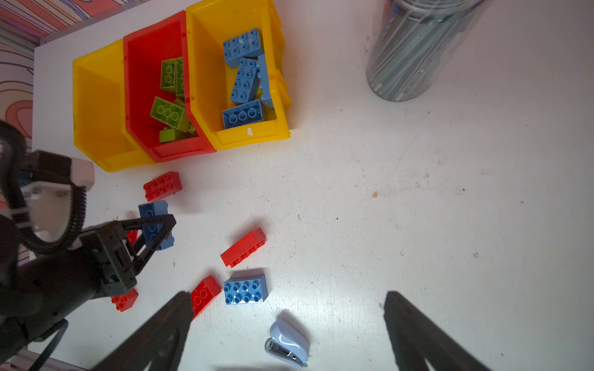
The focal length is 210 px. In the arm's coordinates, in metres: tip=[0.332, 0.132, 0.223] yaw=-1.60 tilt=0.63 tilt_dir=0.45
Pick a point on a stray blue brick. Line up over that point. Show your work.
Stray blue brick: pixel (246, 290)
Where the gripper would land: (329, 234)
Offset right in the image ≈ -0.120 m
Offset up in the image ≈ -0.078 m
Image right, in the arm's axes = (cos(yaw), sin(yaw)) = (cos(-1.60), sin(-1.60)) = (-0.029, -1.000)
Image up, in the arm's axes = (-sin(yaw), cos(yaw)) = (1.000, -0.029)
Move = offset right × image right + offset up × image up = -0.120 × (-0.029, -1.000) + (-0.078) × (1.000, -0.029) = (-0.075, 0.122) m
Target = tip + move = (0.332, 0.132) + (-0.075, 0.122) = (0.257, 0.254) m
Length of the move = √((-0.075)² + 0.122²) = 0.143 m
Lined up before moving (within 0.02 m)? 0.143 ≥ 0.02, so no
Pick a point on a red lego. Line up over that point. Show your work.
Red lego: pixel (254, 238)
Where the gripper would land: (329, 234)
Offset right in the image ≈ -0.102 m
Offset up in the image ≈ -0.005 m
Image right, in the arm's axes = (cos(yaw), sin(yaw)) = (cos(-1.60), sin(-1.60)) = (-0.029, -1.000)
Image up, in the arm's axes = (-sin(yaw), cos(yaw)) = (1.000, -0.029)
Move = offset right × image right + offset up × image up = -0.102 × (-0.029, -1.000) + (-0.005) × (1.000, -0.029) = (-0.002, 0.102) m
Target = tip + move = (0.332, 0.132) + (-0.002, 0.102) = (0.330, 0.234) m
Length of the move = √((-0.002)² + 0.102²) = 0.102 m
Lined up before moving (within 0.02 m)? 0.102 ≥ 0.02, so no
